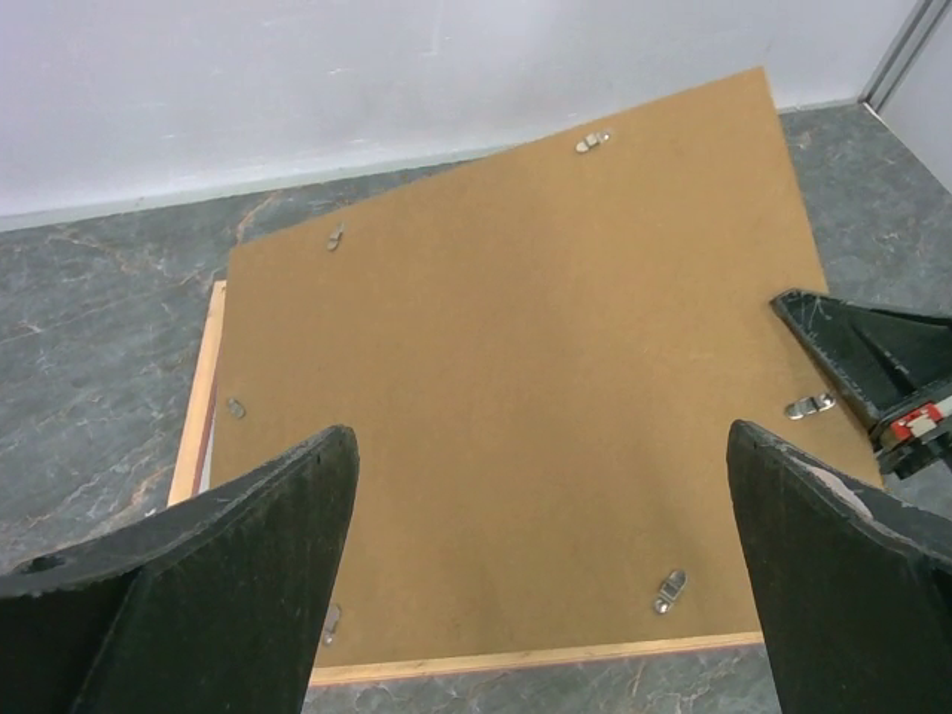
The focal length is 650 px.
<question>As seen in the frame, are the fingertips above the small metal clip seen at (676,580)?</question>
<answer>Yes.</answer>
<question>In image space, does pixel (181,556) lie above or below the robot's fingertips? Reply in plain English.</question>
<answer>Pixel (181,556) appears below the robot's fingertips in the frame.</answer>
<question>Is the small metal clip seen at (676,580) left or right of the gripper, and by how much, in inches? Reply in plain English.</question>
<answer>The lateral offset of the small metal clip seen at (676,580) from the gripper fingertips is 2.4 inches right.</answer>
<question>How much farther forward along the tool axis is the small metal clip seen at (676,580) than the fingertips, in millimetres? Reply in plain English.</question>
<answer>Along the tool axis, the small metal clip seen at (676,580) sits beyond the tool tip by 30 millimetres.</answer>
